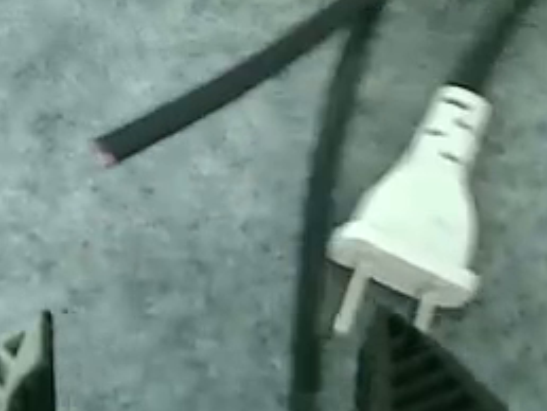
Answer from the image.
est. distance the loose two-prong plug at x=414, y=225 to the point at x=134, y=367 = 1.9 in
lens-to-point at x=283, y=157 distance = 6.1 in
depth of the point at x=81, y=395 = 5.9 in
